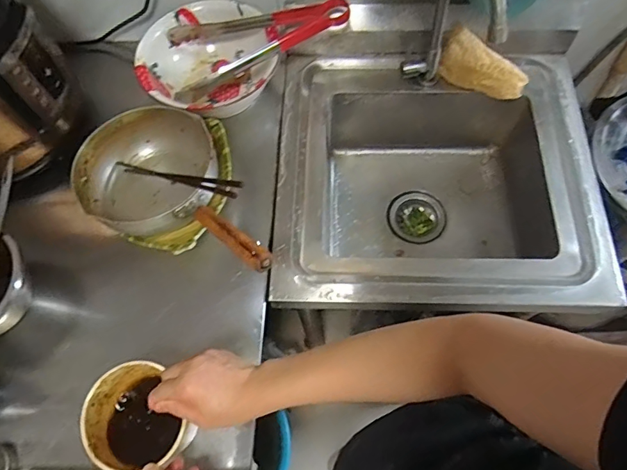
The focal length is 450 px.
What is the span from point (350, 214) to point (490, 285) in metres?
0.316

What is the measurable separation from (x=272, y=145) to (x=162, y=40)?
0.796 ft

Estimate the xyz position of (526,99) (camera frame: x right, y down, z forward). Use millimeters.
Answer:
(364, -231, 764)

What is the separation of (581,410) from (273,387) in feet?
0.889

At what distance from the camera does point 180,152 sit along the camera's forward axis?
0.737 metres

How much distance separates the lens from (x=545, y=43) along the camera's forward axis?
0.768m

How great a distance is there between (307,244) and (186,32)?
42.6 cm

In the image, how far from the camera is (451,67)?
2.468 ft

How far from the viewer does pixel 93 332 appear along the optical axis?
71.4cm

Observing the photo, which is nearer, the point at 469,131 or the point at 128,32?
the point at 128,32

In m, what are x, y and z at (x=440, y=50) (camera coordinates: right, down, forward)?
(0.204, -0.297, 0.724)

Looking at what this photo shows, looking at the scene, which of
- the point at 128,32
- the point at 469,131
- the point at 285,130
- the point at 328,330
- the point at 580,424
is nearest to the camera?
the point at 580,424

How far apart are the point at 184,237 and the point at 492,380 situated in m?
0.491

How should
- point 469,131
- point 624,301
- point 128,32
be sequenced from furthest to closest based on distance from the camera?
point 469,131 → point 128,32 → point 624,301

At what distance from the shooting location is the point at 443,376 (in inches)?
14.61

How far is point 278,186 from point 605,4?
0.651 m

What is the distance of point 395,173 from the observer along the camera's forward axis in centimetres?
90.9

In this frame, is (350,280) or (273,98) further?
(273,98)

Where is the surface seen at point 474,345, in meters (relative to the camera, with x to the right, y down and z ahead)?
(0.118, 0.081, 0.329)

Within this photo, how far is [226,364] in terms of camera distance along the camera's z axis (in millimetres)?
462

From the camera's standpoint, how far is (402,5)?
2.373ft

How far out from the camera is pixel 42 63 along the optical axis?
0.641m
